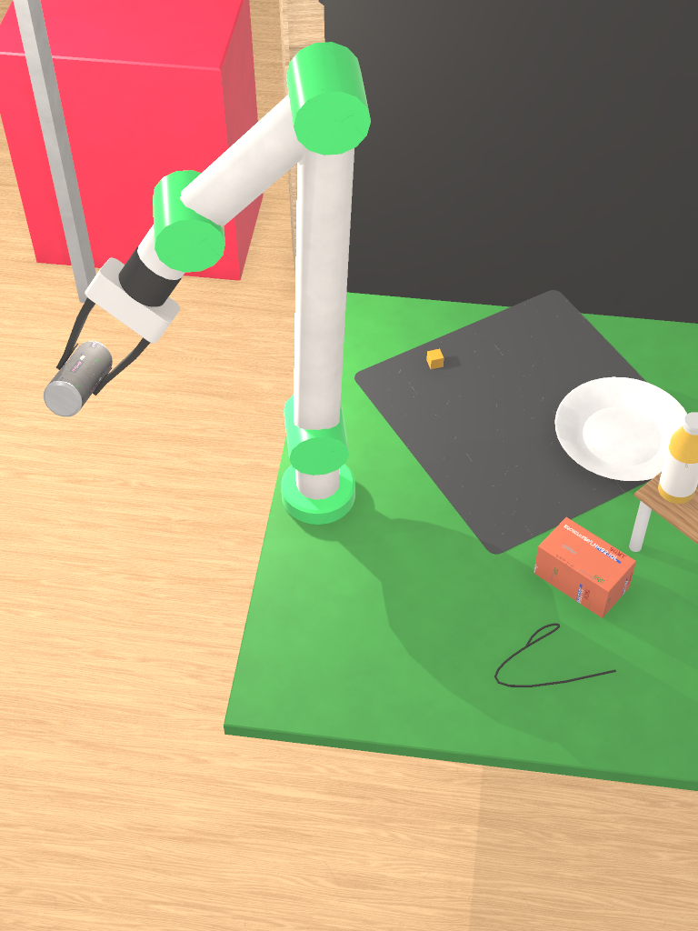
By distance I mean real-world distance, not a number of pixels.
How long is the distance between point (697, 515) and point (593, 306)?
79.6 cm

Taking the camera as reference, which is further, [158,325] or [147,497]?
[147,497]

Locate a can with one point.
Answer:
(77,379)

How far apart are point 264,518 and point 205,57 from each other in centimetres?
100.9

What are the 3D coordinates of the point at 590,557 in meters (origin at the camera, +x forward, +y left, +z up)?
(1.975, -0.346, -0.132)

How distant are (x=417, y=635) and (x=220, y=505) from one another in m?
1.110

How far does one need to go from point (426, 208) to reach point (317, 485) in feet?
2.307

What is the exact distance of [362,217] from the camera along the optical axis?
8.393 feet

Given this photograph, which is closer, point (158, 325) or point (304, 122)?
point (304, 122)

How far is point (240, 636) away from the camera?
2798 millimetres

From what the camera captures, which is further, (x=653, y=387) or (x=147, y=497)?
(x=147, y=497)

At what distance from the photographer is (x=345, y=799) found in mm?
2572

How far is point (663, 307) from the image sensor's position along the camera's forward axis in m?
2.629

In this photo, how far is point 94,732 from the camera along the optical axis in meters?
2.664

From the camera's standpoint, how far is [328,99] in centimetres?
151.4

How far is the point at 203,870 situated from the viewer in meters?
2.487

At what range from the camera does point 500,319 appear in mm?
2375

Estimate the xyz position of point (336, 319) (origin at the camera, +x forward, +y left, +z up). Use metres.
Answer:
(1.806, 0.016, 0.191)
